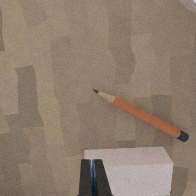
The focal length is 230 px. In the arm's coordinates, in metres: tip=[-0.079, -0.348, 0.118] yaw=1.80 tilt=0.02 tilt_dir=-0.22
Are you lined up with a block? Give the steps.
Block: pixel (136, 170)
Where the gripper would land: (88, 136)
Offset right in the picture ≈ 0.035 m
Offset up in the picture ≈ -0.015 m
Picture right, in the arm's axes = (cos(yaw), sin(yaw)) = (cos(1.80), sin(1.80)) = (-0.227, 0.974)
Picture up, in the arm's axes = (-sin(yaw), cos(yaw)) = (-0.974, -0.227)
Move = offset right × picture right + offset up × picture up = 0.035 × (-0.227, 0.974) + (-0.015) × (-0.974, -0.227) = (0.007, 0.037) m
New position = tip + move = (-0.079, -0.348) + (0.007, 0.037) = (-0.072, -0.311) m
Distance to move = √(0.007² + 0.037²) = 0.038 m
Lined up (within 0.02 m)? 0.038 ≥ 0.02, so no
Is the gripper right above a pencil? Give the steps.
Pencil: pixel (144, 116)
Where the gripper would land: (88, 136)
Offset right in the picture ≈ 0.042 m
Offset up in the picture ≈ 0.022 m
Picture right, in the arm's axes = (cos(yaw), sin(yaw)) = (cos(1.80), sin(1.80)) = (-0.227, 0.974)
Picture up, in the arm's axes = (-sin(yaw), cos(yaw)) = (-0.974, -0.227)
Move = offset right × picture right + offset up × picture up = 0.042 × (-0.227, 0.974) + 0.022 × (-0.974, -0.227) = (-0.031, 0.036) m
New position = tip + move = (-0.079, -0.348) + (-0.031, 0.036) = (-0.110, -0.312) m
Distance to move = √((-0.031)² + 0.036²) = 0.048 m
Lined up (within 0.02 m)? 0.048 ≥ 0.02, so no
